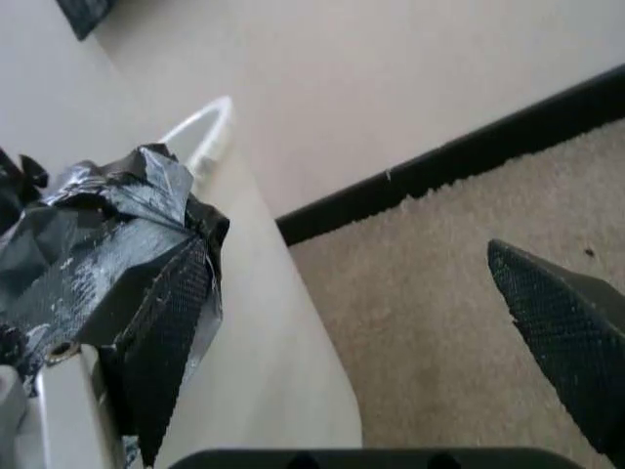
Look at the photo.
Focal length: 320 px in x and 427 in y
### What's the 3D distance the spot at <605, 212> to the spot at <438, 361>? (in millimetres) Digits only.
214

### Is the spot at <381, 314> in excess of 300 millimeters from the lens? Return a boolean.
True

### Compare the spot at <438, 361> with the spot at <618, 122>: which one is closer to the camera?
spot at <438, 361>

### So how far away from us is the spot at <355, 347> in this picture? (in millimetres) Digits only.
409

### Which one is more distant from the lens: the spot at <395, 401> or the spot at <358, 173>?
spot at <358, 173>

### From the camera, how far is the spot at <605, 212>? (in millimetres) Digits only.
334

